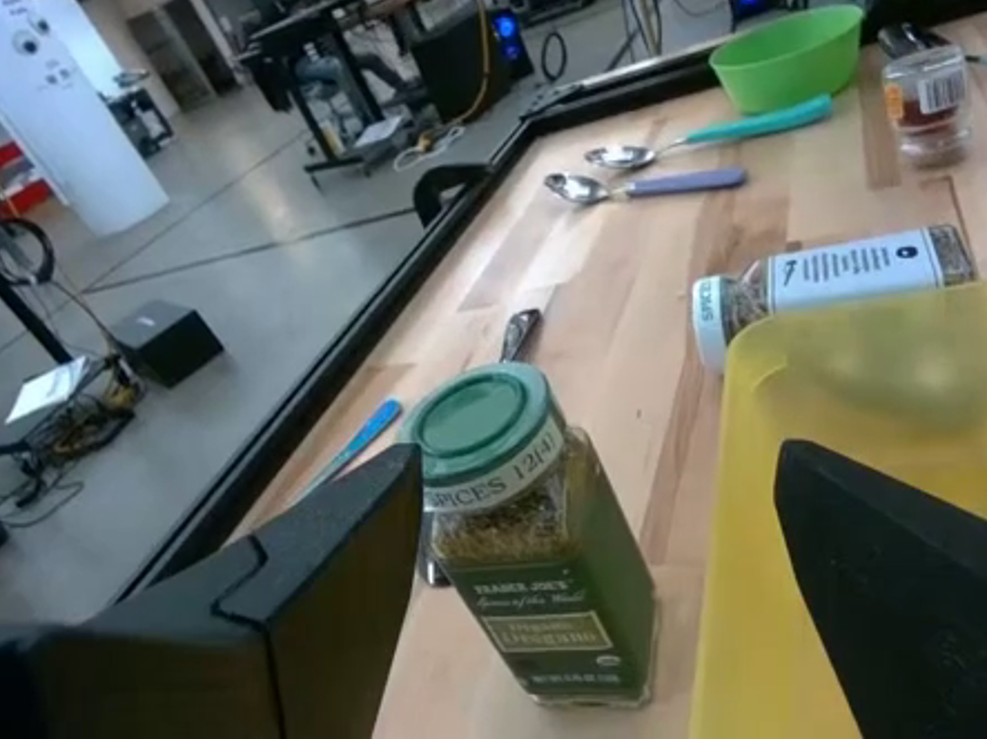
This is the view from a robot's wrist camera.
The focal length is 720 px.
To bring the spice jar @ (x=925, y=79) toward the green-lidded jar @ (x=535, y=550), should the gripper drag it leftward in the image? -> Yes
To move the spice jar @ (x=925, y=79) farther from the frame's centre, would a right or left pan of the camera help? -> Left
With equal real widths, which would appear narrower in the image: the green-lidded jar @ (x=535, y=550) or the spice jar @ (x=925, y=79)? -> The spice jar
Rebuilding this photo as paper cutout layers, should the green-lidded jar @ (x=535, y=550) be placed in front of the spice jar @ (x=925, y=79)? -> Yes
